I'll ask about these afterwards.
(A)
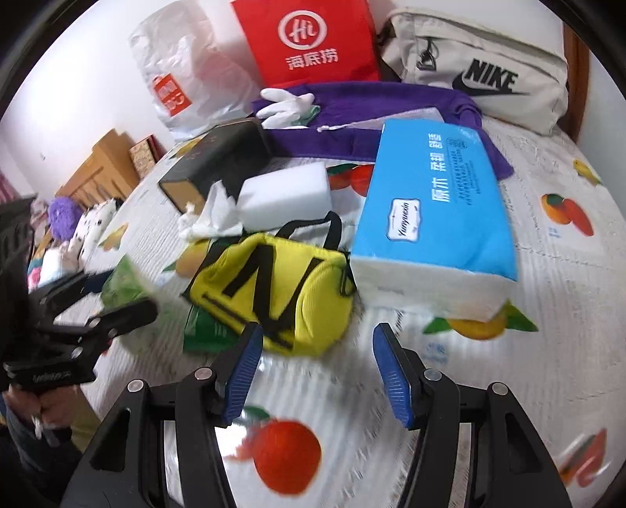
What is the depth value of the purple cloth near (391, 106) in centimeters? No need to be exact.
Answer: 31 centimetres
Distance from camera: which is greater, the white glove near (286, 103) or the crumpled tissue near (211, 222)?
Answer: The white glove
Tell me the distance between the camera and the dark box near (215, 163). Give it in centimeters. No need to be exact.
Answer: 21 centimetres
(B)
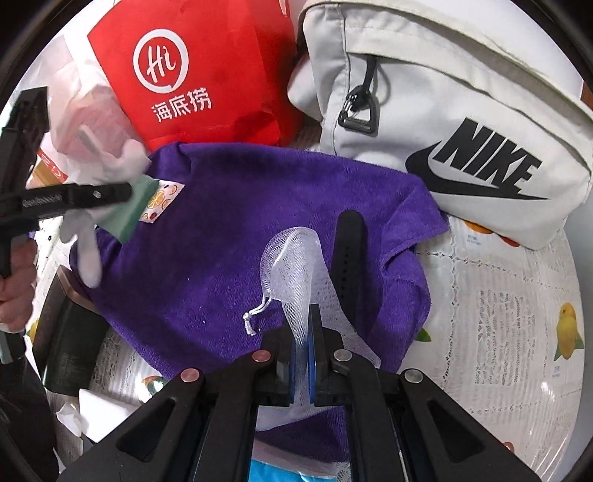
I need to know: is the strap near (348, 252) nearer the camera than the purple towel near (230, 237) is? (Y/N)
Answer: Y
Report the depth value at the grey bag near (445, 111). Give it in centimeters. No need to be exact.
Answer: 11 centimetres
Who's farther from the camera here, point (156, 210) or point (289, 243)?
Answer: Point (156, 210)
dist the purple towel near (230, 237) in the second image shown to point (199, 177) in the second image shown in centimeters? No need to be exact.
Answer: 11 centimetres
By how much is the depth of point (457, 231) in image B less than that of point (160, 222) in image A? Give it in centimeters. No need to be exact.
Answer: 11 centimetres
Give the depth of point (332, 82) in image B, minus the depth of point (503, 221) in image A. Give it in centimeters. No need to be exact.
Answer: 5 centimetres
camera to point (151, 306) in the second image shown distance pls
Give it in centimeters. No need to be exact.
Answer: 17 centimetres
